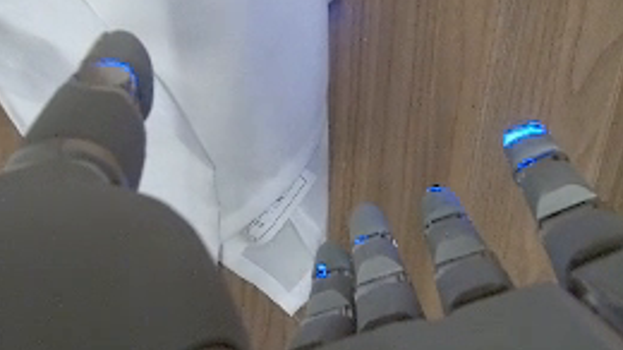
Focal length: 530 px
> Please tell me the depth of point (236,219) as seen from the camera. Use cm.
29.9 centimetres.
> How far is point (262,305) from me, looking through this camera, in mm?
360 millimetres.
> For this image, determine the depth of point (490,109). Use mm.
334 millimetres.
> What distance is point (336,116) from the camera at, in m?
0.318 metres.
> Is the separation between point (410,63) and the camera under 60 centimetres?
Yes.
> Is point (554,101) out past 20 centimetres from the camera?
Yes.
